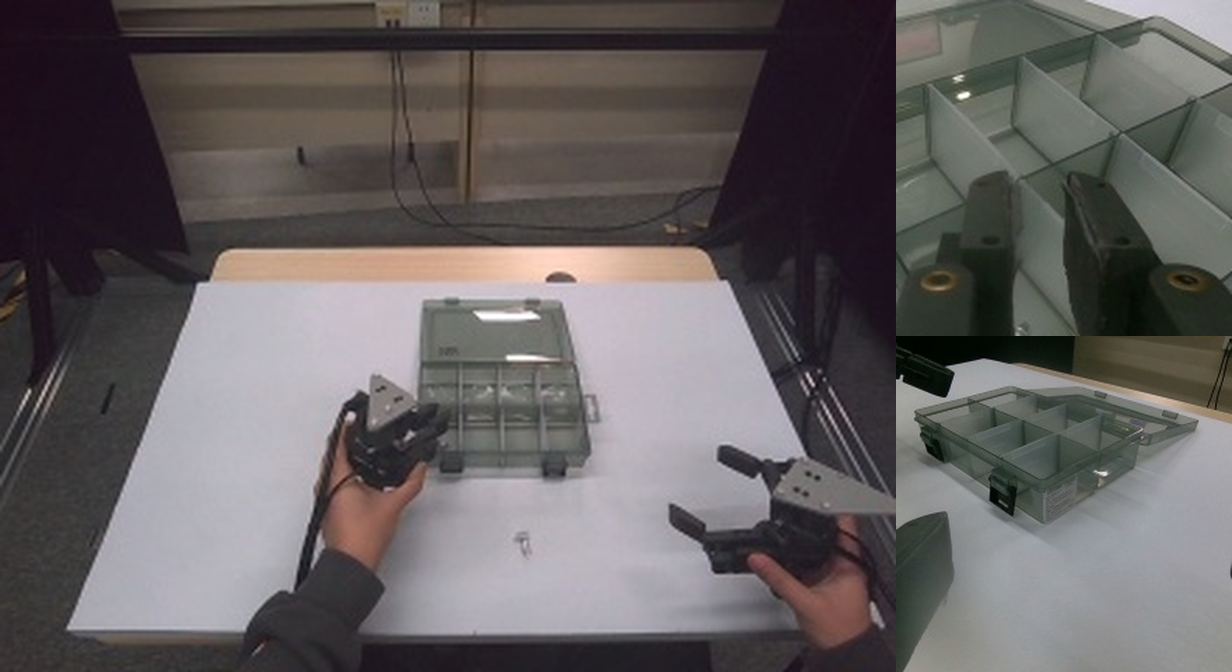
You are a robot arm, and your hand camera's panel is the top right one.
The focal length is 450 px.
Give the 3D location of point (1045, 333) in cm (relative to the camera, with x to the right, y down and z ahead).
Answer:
(-0.7, 5.7, 15.5)

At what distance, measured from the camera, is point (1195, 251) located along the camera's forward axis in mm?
169

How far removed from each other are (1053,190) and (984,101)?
0.228 ft

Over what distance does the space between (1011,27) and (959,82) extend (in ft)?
0.41

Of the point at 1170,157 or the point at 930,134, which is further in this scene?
the point at 1170,157

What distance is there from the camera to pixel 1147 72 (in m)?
0.22

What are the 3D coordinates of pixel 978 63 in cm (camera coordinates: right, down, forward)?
(-5.2, -6.2, 26.9)

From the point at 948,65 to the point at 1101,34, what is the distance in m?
0.09

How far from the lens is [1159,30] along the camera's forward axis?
26.2 centimetres

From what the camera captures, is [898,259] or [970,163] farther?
[970,163]

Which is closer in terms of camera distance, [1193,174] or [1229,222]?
[1229,222]

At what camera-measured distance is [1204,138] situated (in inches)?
8.29

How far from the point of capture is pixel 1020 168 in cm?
21.3

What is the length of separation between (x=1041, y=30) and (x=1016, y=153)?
117mm

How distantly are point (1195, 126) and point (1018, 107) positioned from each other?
0.267 feet

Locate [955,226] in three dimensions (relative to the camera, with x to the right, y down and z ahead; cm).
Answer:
(-3.3, 1.7, 13.2)

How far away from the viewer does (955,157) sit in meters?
0.18

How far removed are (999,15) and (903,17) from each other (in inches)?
2.60

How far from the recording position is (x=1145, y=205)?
7.10 inches

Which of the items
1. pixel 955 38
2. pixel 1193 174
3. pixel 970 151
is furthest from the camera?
pixel 955 38

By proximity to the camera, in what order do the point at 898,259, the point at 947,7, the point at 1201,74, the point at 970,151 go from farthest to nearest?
1. the point at 947,7
2. the point at 1201,74
3. the point at 970,151
4. the point at 898,259

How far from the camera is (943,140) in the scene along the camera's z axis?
188mm

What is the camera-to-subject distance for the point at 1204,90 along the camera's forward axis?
0.818 feet
